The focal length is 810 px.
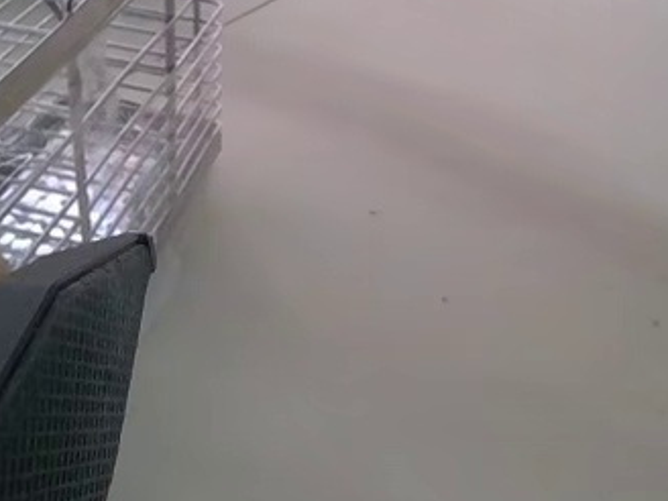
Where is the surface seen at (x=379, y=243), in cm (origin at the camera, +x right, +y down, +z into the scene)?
(2.0, -0.4, 36.3)

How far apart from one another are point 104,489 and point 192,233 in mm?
272

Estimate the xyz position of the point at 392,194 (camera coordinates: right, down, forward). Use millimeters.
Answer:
(28, -28, 390)

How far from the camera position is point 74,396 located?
0.08 m

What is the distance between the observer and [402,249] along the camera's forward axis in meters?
0.36

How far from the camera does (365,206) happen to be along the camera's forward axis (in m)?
0.38

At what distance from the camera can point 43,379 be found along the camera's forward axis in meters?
0.07

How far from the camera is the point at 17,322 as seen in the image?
0.233 feet

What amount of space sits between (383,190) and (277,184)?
51 millimetres

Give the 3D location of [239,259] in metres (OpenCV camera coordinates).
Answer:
(-0.040, 0.003, 0.344)

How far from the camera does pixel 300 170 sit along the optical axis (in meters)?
0.40

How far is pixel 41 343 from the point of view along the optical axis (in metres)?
0.07

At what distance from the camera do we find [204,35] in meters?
0.32

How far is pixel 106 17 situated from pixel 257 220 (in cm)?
15.4

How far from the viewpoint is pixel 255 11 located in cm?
52.9
